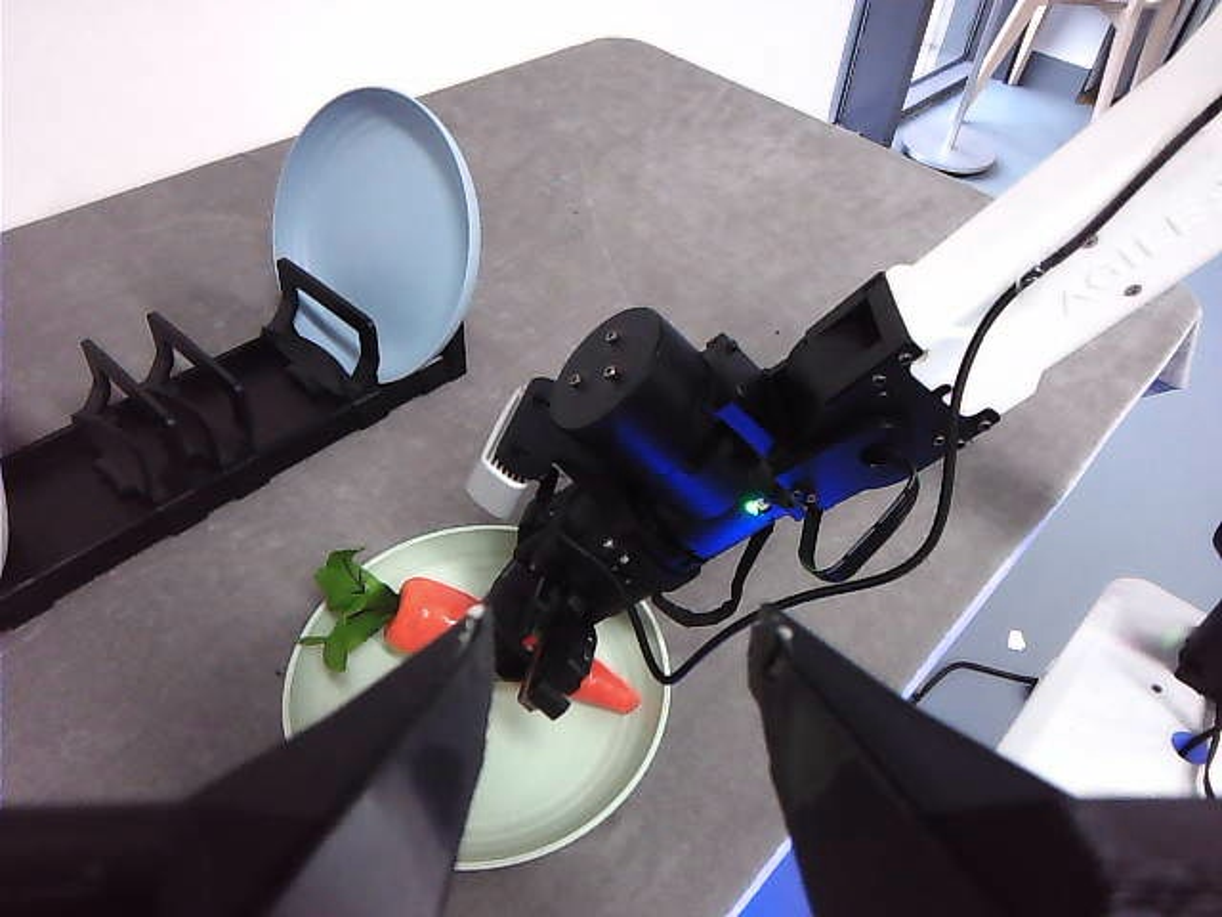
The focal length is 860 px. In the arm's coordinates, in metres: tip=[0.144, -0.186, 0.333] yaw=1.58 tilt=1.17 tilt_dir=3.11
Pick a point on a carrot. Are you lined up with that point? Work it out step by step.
Carrot: at (436, 612)
Spot straight below the gripper: below the image
Error right in the image: about -0.084 m
Error up in the image: about 0.224 m
Image right, in the arm's axes = (cos(yaw), sin(yaw)) = (cos(1.58), sin(1.58)) = (-0.009, 1.000)
Image up, in the arm's axes = (-sin(yaw), cos(yaw)) = (-1.000, -0.009)
Move = error right * image right + error up * image up = -0.084 * (-0.009, 1.000) + 0.224 * (-1.000, -0.009) = (-0.223, -0.086) m
Target = tip + move = (0.144, -0.186) + (-0.223, -0.086) = (-0.079, -0.272) m
Distance to move = sqrt((-0.223)^2 + (-0.086)^2) = 0.239 m
Lined up (within 0.02 m)? 0.239 >= 0.02, so no
